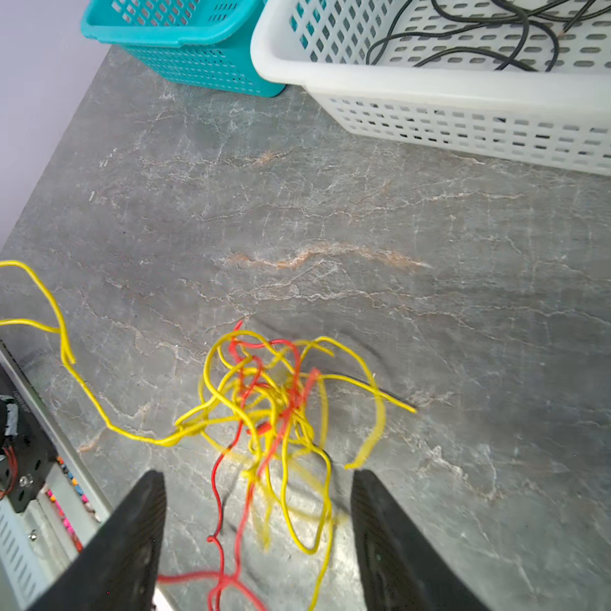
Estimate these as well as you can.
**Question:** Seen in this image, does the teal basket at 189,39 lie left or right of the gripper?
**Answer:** Left.

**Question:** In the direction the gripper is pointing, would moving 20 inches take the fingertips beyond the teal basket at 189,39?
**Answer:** Yes.

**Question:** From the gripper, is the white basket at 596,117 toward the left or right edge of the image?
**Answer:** Right.

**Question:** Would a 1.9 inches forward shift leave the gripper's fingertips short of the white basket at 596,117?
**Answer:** Yes.

